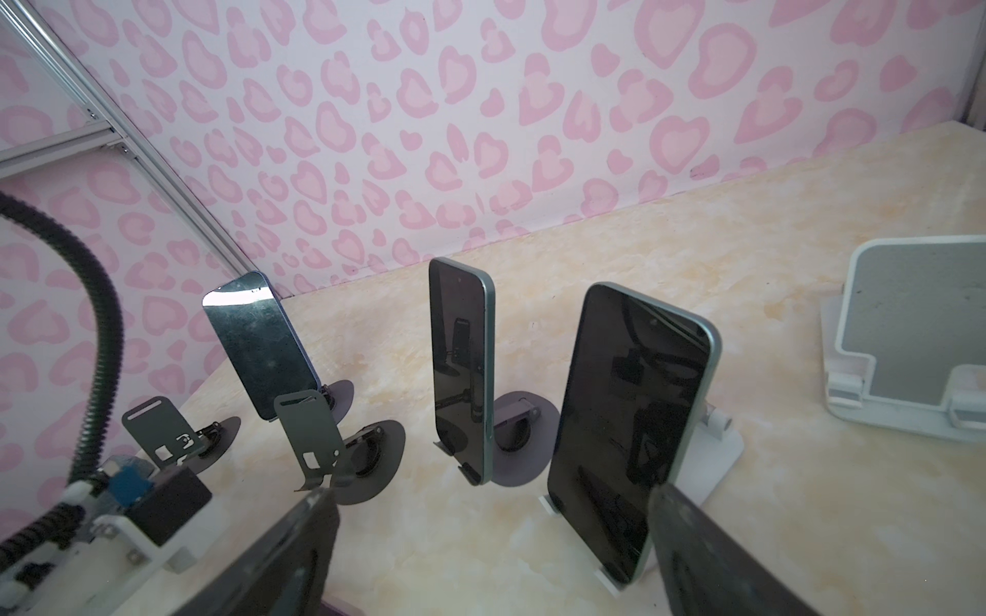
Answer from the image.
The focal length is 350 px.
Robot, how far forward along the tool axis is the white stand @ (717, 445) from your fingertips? ~4.1 inches
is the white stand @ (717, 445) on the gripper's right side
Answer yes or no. Yes
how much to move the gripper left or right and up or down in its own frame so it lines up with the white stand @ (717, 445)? Right: 6.1 inches, down: 3.6 inches
